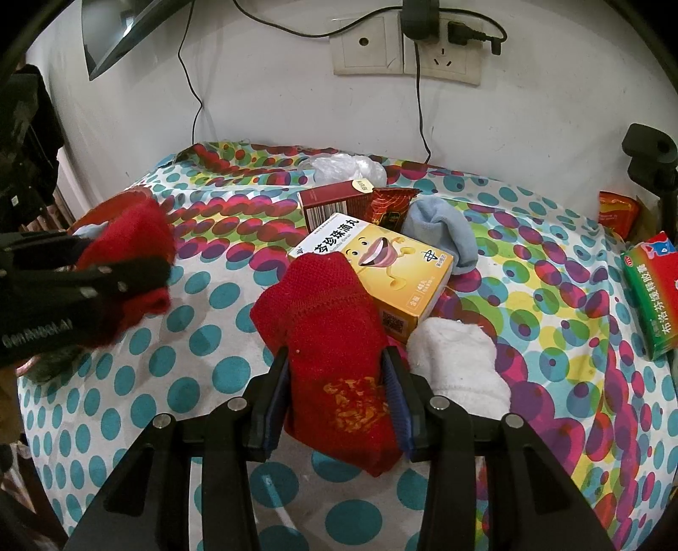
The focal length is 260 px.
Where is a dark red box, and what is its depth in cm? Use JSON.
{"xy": [335, 204], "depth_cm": 19.4}
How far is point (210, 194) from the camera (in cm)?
27.0
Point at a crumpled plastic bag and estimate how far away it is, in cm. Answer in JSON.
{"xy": [347, 168], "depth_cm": 21.9}
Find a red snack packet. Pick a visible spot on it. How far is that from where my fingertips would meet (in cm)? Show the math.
Where the fingertips would meet: pixel (340, 359), depth: about 12.9 cm
Red snack packet: pixel (391, 206), depth: about 14.9 cm
Ahead = object depth - fingertip depth = 14.9 - 12.9 = 2.0 cm
Right of the fingertips: about 3.1 cm
Down from the fingertips: about -8.5 cm
Straight-line distance = sqrt(ahead^2 + right^2 + down^2) = sqrt(2.0^2 + 3.1^2 + (-8.5)^2) = 9.3 cm
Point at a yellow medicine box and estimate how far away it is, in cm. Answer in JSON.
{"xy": [381, 267], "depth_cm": 13.7}
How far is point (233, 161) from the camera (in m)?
0.348
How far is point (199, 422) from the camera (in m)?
0.069
